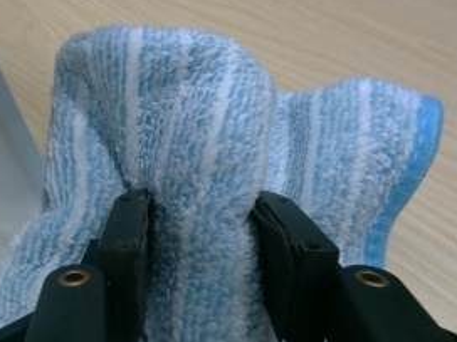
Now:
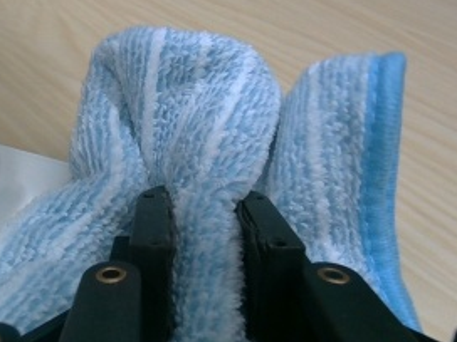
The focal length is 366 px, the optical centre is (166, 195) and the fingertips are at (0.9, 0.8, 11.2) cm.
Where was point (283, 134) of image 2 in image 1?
[301, 197]
